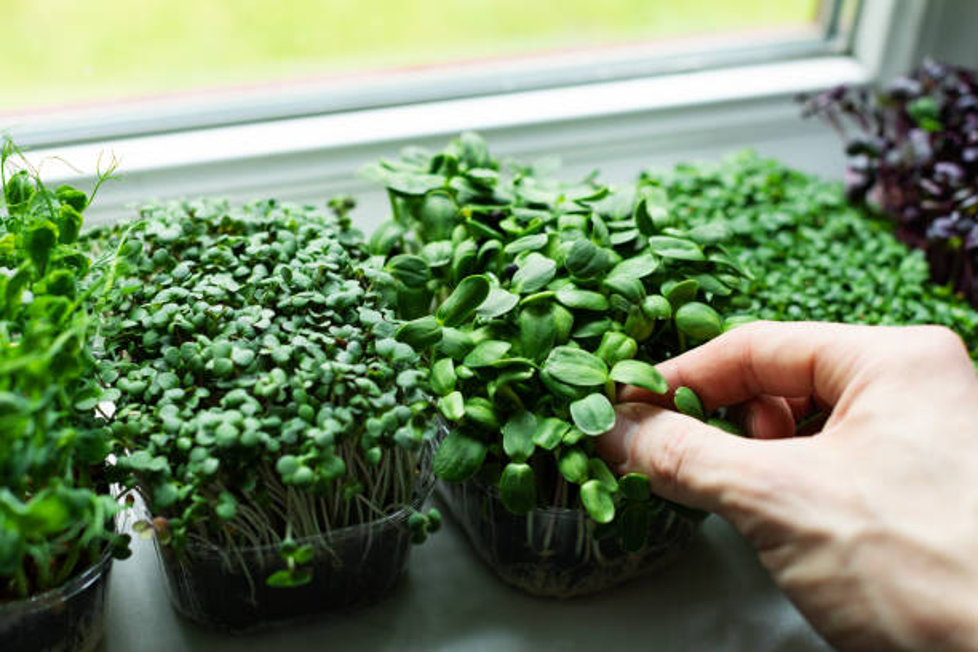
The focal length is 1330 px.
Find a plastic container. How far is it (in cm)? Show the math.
Location: (329, 585)
Edges: (170, 598), (409, 550)
Apparent span = √((409 - 170)² + (598 - 550)²) = 244 px
Actual span ≈ 8.8 cm
Distance = focal length × actual span / apparent span = 1330 × 8.8 / 244 = 48.0 cm
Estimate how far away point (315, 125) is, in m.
0.644
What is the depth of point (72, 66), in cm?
61.0
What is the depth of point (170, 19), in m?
0.629
